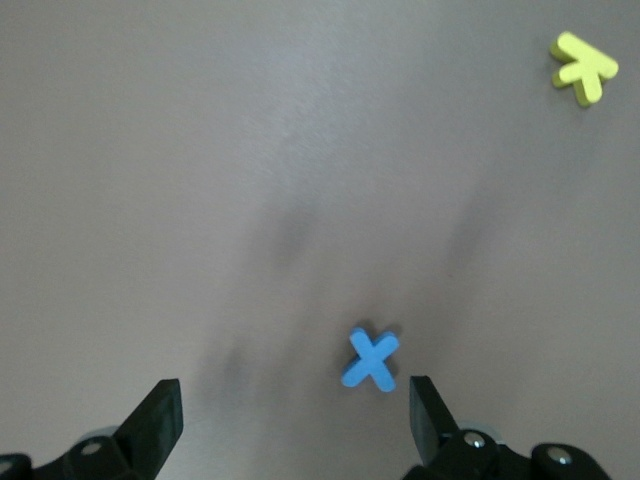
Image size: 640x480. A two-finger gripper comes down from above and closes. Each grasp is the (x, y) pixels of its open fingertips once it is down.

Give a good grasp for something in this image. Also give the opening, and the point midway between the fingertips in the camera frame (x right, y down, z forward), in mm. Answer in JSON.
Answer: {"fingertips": [[552, 102], [601, 42]], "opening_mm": 37, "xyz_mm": [130, -86, 196]}

